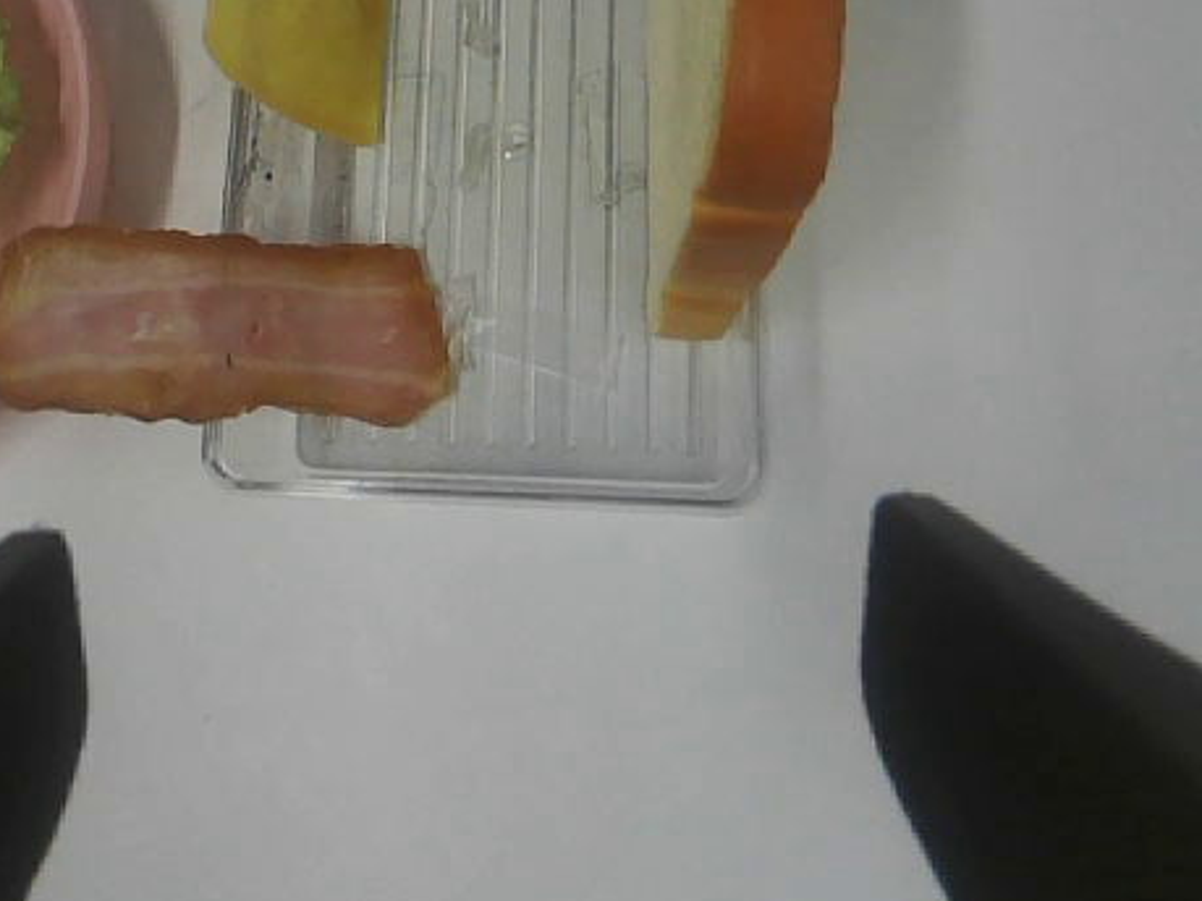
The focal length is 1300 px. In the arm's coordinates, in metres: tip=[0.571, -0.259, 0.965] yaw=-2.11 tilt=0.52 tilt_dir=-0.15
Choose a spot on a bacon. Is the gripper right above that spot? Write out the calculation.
Bacon: pixel (218, 326)
Spot straight below the gripper: (613, 482)
Offset right in the picture ≈ -0.088 m
Offset up in the picture ≈ 0.038 m
Picture right, in the arm's axes = (cos(yaw), sin(yaw)) = (cos(-2.11), sin(-2.11)) = (-0.513, -0.858)
Picture up, in the arm's axes = (-sin(yaw), cos(yaw)) = (0.858, -0.513)
Move = offset right × picture right + offset up × picture up = -0.088 × (-0.513, -0.858) + 0.038 × (0.858, -0.513) = (0.078, 0.056) m
Goal = tip + move = (0.571, -0.259) + (0.078, 0.056) = (0.649, -0.203) m
Distance to move = √(0.078² + 0.056²) = 0.096 m
Lined up (within 0.02 m)? 0.096 ≥ 0.02, so no
